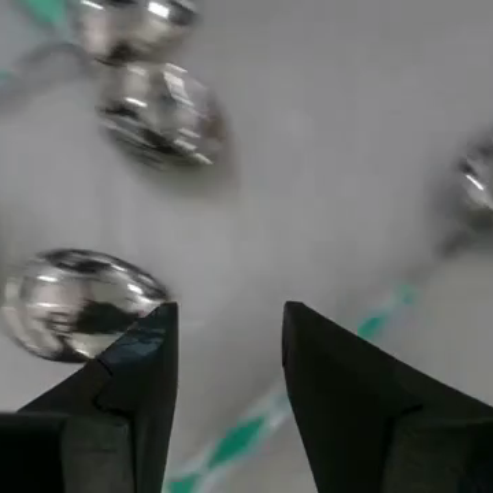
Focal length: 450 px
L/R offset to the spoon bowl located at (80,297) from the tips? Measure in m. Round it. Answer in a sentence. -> The lateral shift required before the jaws line up with the spoon bowl located at (80,297) is 0.05 meters to the left.
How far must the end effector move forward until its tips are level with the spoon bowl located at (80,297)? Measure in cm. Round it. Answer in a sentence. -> The forward distance from the fingertips along the gripper's pointing direction to the spoon bowl located at (80,297) is 4 centimeters.
